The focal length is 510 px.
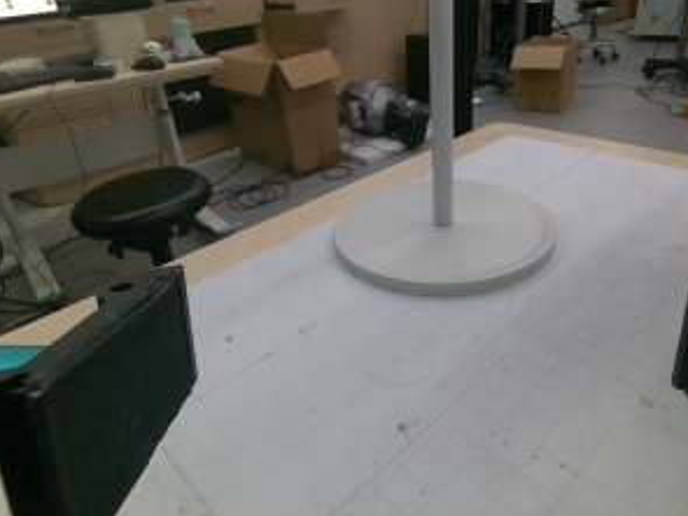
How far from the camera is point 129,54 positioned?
5.205 ft

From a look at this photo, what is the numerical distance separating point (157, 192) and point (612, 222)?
39.84 inches

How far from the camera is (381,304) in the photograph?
40.2cm

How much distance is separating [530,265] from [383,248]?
127 mm

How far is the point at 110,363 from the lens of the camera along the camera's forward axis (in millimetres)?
69

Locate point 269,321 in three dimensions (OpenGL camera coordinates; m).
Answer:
(-0.057, -0.049, -0.402)

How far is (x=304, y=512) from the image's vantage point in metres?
0.259

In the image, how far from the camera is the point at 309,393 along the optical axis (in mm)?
330

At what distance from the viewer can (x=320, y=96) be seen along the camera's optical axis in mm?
2277

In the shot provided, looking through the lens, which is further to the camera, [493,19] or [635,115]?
[493,19]

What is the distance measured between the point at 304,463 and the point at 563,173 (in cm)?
46.1

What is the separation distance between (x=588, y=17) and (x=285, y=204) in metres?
3.051

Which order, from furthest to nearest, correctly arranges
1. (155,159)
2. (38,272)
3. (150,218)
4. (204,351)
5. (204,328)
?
(155,159) > (38,272) > (150,218) > (204,328) > (204,351)

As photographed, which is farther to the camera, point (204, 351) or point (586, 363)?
point (204, 351)

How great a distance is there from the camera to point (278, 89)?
2156mm

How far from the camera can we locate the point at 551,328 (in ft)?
1.159

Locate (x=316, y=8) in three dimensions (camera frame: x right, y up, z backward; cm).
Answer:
(-14.1, 129.9, -264.5)

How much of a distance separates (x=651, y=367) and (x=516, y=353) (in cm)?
8.5

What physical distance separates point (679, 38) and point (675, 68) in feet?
1.013

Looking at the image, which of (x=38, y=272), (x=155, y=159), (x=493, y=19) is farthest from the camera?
(x=493, y=19)

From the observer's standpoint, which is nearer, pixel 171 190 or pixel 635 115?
pixel 171 190

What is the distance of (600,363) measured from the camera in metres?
0.318

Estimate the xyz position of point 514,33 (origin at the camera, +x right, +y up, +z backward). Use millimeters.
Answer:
(1170, 1537, -3383)
